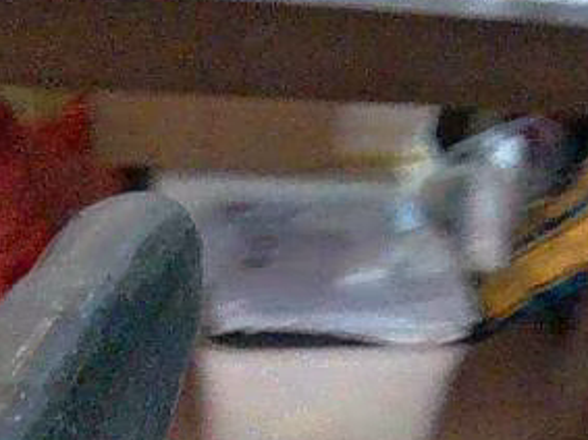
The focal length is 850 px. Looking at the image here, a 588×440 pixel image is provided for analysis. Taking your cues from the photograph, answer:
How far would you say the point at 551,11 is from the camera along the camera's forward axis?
504mm

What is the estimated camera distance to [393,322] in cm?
94.9

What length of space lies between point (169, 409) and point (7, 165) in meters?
0.802

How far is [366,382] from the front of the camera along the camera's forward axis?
1018 millimetres

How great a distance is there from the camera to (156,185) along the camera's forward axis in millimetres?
1112

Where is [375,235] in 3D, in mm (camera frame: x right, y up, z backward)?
(105, -20, -1065)

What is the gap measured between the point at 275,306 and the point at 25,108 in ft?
1.339

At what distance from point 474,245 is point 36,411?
104.1cm

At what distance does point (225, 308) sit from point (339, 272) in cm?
14.3

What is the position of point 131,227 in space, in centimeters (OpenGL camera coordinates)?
(-1.6, -0.1, -9.0)

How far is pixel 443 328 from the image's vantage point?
3.122 ft

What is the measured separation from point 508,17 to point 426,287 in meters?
0.523

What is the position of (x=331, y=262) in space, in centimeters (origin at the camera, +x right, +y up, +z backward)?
(4.8, -5.1, -101.6)

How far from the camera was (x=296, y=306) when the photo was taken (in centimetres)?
95.8

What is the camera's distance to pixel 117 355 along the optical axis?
77 millimetres

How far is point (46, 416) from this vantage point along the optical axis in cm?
6.6

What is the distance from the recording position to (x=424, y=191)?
1132 mm
